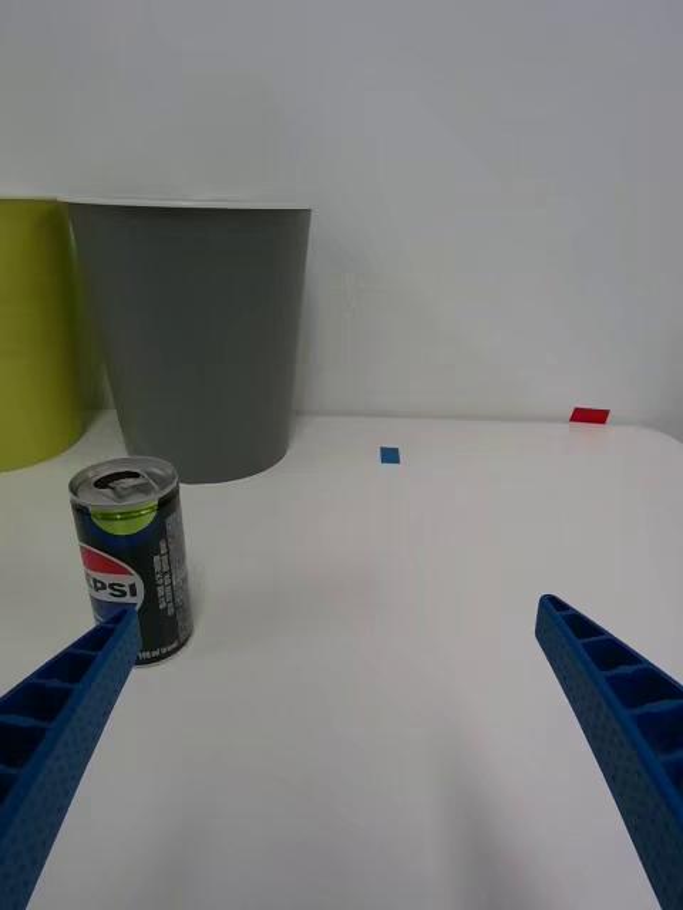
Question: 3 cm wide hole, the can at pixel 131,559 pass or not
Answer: no

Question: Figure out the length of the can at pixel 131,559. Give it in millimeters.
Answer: roughly 113 mm

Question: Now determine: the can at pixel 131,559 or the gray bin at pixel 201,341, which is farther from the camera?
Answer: the gray bin

